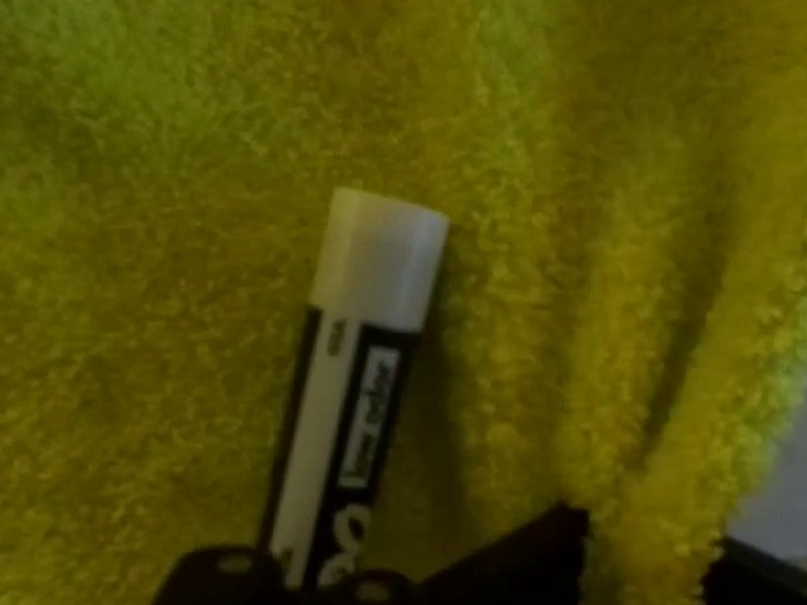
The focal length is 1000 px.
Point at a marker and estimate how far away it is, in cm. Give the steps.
Position in the image: (382, 248)
Endpoints: (293, 382), (396, 405)
Span in pixels = sqrt((396 - 293)^2 + (405 - 382)^2) = 106 px
True span ≈ 1.5 cm
Distance = focal length * true span / span in pixels = 1000 * 1.5 / 106 = 14.2 cm
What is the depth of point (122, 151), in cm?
14.6
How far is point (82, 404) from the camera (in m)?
0.15
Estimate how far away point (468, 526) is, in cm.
15.5
